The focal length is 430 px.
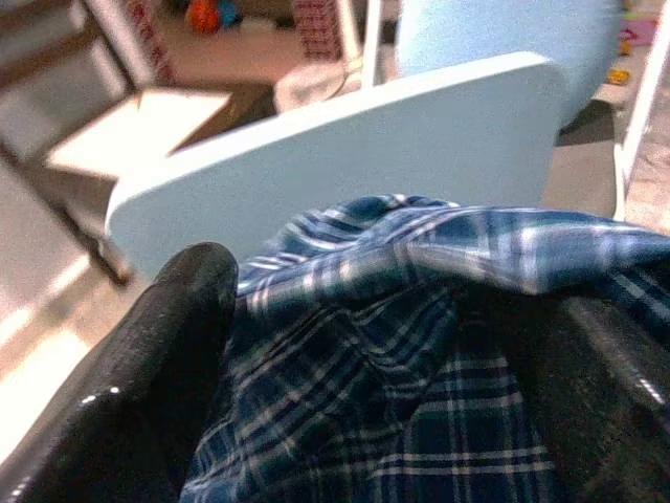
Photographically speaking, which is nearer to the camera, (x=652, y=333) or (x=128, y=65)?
(x=652, y=333)

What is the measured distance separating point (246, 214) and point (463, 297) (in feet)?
0.776

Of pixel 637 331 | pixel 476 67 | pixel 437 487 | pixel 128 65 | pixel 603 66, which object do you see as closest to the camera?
pixel 637 331

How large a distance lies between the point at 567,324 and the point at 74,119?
1.174 metres

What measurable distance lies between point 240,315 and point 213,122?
30.11 inches

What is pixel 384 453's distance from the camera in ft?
0.335

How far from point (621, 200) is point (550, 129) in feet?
0.819

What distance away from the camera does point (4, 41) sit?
84.8 centimetres

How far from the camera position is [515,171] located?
371 mm

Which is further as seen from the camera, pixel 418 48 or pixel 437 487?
pixel 418 48

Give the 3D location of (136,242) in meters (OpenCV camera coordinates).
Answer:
(-0.144, -0.007, 0.299)

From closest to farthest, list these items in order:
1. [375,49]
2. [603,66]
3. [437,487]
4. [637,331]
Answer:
1. [637,331]
2. [437,487]
3. [603,66]
4. [375,49]

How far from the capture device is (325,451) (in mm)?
100

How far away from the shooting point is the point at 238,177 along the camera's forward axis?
294 millimetres

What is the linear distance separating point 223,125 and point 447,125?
1.806ft

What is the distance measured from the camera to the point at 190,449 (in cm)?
7.2

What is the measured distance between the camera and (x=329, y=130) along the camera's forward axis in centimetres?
29.4

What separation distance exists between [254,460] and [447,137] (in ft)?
0.935

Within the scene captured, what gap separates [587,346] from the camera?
6.5cm

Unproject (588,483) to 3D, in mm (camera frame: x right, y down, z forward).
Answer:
(39, 36, 67)

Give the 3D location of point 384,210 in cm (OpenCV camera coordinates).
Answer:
(1.1, -1.1, 11.1)

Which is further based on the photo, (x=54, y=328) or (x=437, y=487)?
(x=54, y=328)

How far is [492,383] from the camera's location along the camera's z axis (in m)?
0.097
